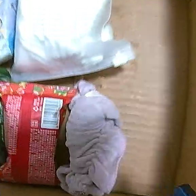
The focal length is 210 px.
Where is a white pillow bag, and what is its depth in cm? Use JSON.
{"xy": [63, 21], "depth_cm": 15.5}
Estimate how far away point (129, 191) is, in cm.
20.6
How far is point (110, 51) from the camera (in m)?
0.166
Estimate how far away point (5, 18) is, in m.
0.181
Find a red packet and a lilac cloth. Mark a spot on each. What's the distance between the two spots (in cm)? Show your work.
Red packet: pixel (32, 136), depth ≈ 18.8 cm
Lilac cloth: pixel (94, 139), depth ≈ 16.7 cm
Difference across the image ≈ 5.6 cm
Depth difference = 18.8 - 16.7 = 2.1 cm
Total distance = √(difference across the image² + depth difference²) = √(5.6² + 2.1²) = 6.0 cm
